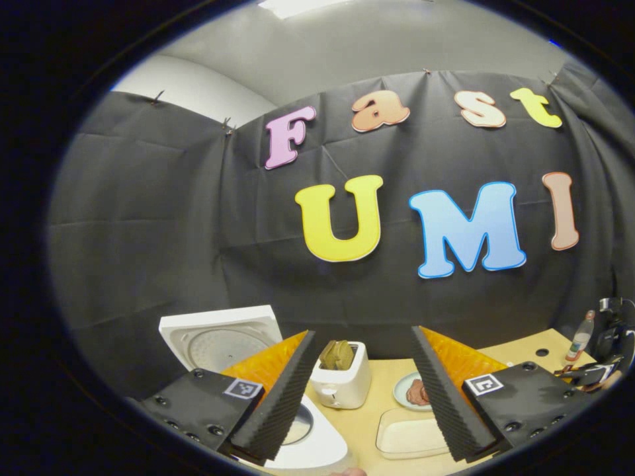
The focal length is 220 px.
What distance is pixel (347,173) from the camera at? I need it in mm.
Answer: 774 mm.
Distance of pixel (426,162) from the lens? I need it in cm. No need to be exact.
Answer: 62 cm.
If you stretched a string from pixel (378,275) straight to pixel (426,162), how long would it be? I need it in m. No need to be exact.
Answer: 0.48 m.
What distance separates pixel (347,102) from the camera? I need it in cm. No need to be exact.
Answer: 79 cm.
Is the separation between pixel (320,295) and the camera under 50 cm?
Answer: Nope.
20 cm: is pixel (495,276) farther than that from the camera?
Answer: Yep.
